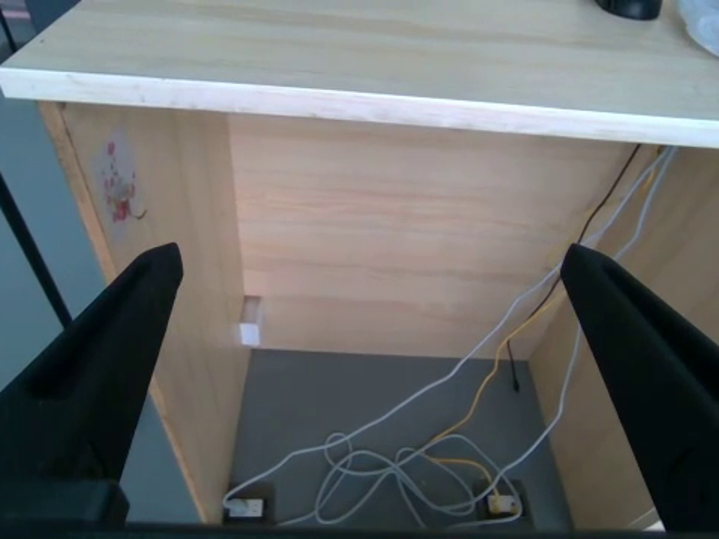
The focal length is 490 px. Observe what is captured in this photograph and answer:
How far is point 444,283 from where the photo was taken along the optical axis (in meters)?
1.103

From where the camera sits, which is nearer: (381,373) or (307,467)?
(307,467)

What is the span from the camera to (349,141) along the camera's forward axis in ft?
2.602

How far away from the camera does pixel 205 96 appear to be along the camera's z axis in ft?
1.006

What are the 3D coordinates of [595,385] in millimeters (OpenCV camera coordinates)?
(507, 252, 1055)

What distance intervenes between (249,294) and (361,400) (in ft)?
1.356

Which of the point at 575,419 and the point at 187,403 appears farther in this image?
the point at 575,419

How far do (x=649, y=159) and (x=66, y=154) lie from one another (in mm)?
905

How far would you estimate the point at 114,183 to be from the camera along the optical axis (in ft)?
1.286

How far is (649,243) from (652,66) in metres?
0.586

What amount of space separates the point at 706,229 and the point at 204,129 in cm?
77.2

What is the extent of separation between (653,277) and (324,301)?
654mm

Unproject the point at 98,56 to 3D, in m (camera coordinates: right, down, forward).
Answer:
(-0.171, -0.139, 0.307)

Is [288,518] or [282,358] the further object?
[282,358]

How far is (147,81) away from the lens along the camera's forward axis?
0.297 metres

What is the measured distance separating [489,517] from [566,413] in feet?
0.993

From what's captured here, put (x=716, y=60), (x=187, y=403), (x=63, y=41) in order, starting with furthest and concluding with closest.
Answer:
1. (x=187, y=403)
2. (x=716, y=60)
3. (x=63, y=41)

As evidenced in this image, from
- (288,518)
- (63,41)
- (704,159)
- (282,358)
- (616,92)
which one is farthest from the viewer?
(282,358)

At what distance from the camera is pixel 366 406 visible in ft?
4.021

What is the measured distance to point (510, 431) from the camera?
48.39 inches

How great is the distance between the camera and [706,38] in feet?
1.374

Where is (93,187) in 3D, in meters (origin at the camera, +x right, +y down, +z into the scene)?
(-0.207, -0.063, 0.363)

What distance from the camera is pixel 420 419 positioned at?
1.219 metres
